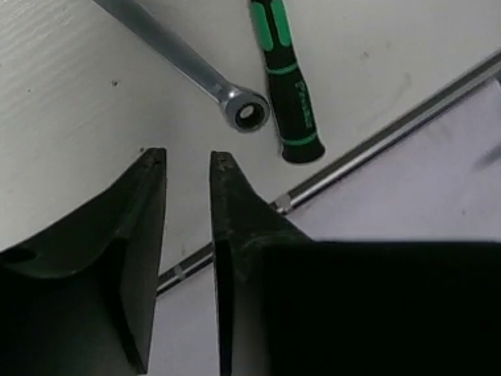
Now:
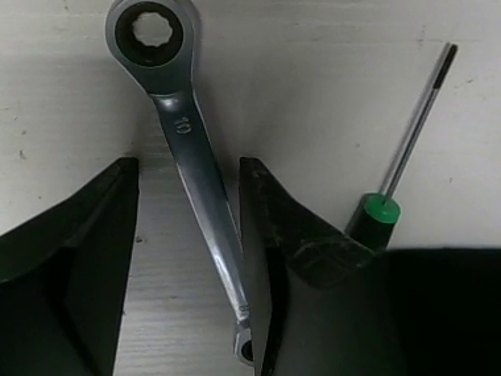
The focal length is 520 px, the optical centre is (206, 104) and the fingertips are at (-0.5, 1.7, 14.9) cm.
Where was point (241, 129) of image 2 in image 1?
out of view
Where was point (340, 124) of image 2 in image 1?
out of view
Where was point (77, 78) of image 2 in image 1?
out of view
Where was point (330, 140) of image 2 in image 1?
out of view
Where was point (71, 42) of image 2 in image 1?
out of view
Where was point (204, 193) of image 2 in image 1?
[135, 20]
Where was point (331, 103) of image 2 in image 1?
out of view
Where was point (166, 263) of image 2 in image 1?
[142, 87]
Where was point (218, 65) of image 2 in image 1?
out of view
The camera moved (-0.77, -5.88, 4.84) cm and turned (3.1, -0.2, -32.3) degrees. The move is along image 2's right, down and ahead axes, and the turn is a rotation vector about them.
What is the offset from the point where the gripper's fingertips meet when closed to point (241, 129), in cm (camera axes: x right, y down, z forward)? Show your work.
Same point in image 1: out of view, so can't triangulate
Estimated depth ≈ 14.4 cm
Right of the camera = (x − centre x) × depth ÷ focal length = (241 − 206) × 14.4 ÷ 520 = 1.0 cm
Down from the camera = (y − centre y) × depth ÷ focal length = (129 − 104) × 14.4 ÷ 520 = 0.7 cm
Offset = (right, down, depth) − fingertips = (1.0, 0.7, 14.4) − (-0.5, 1.7, 14.9) = (1.5, -1.0, -0.5) cm
Between the fingers? maybe
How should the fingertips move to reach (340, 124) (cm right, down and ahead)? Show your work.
Same point in image 1: out of view, so can't triangulate
Estimated depth ≈ 14.3 cm
Right of the camera = (x − centre x) × depth ÷ focal length = (340 − 206) × 14.3 ÷ 520 = 3.7 cm
Down from the camera = (y − centre y) × depth ÷ focal length = (124 − 104) × 14.3 ÷ 520 = 0.6 cm
Offset = (right, down, depth) − fingertips = (3.7, 0.6, 14.3) − (-0.5, 1.7, 14.9) = (4.2, -1.1, -0.6) cm
Between the fingers? maybe
